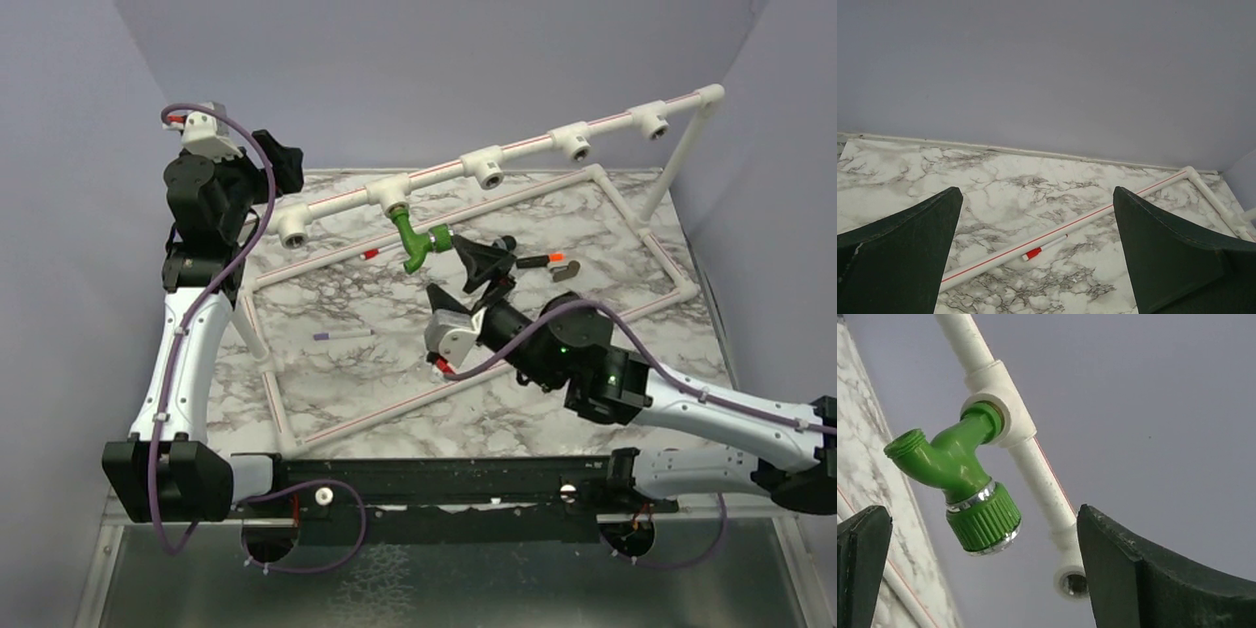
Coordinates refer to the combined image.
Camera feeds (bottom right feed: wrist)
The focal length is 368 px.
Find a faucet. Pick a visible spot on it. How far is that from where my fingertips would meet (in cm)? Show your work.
Where the fingertips would meet: at (981, 513), depth ~ 14.9 cm
Faucet: at (961, 477), depth ~ 19.1 cm
Forward = object depth - fingertip depth = 19.1 - 14.9 = 4.2 cm
Right of the fingertips ~ -1.2 cm
Down from the fingertips ~ -1.3 cm
Straight-line distance = sqrt(forward**2 + right**2 + down**2) = sqrt(4.2**2 + (-1.2)**2 + (-1.3)**2) = 4.6 cm
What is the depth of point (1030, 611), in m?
0.734
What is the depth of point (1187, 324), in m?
0.606
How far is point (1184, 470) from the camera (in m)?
0.619
